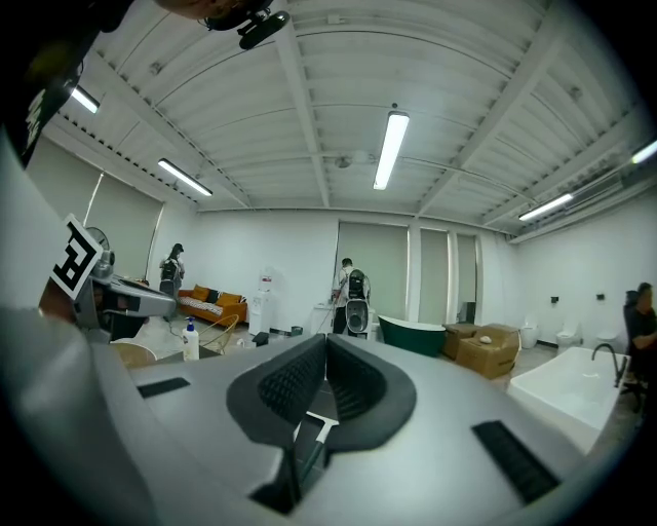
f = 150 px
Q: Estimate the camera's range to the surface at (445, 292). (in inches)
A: 112.5 inches.
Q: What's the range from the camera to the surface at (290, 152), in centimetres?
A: 187.7 centimetres.
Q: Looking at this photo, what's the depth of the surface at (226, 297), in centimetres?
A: 289.8 centimetres.
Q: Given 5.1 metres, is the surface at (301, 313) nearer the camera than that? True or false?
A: True.
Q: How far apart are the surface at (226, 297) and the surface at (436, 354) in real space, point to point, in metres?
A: 4.204 metres.
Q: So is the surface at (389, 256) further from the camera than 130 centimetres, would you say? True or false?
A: True.
